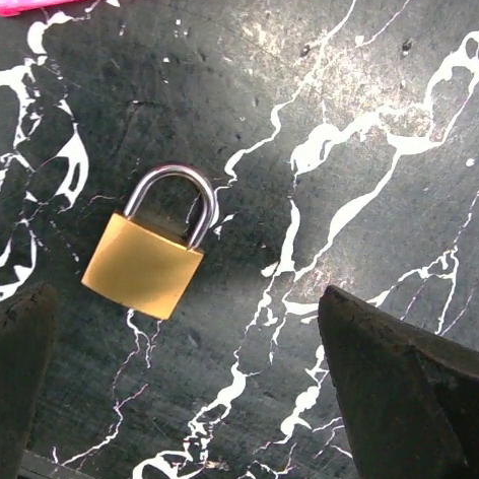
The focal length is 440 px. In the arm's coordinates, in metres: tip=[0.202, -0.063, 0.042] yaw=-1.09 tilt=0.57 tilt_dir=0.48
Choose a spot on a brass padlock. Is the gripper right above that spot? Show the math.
Brass padlock: at (142, 266)
Where the gripper would land: (186, 277)
Gap right in the picture ≈ -0.016 m
Gap up in the picture ≈ 0.005 m
Picture right, in the arm's axes = (cos(yaw), sin(yaw)) = (cos(-1.09), sin(-1.09)) = (0.462, -0.887)
Picture up, in the arm's axes = (-sin(yaw), cos(yaw)) = (0.887, 0.462)
Move = gap right × picture right + gap up × picture up = -0.016 × (0.462, -0.887) + 0.005 × (0.887, 0.462) = (-0.003, 0.017) m
Target = tip + move = (0.202, -0.063) + (-0.003, 0.017) = (0.199, -0.046) m
Distance to move = √((-0.003)² + 0.017²) = 0.017 m
Lined up (within 0.02 m)? 0.017 < 0.02, so yes
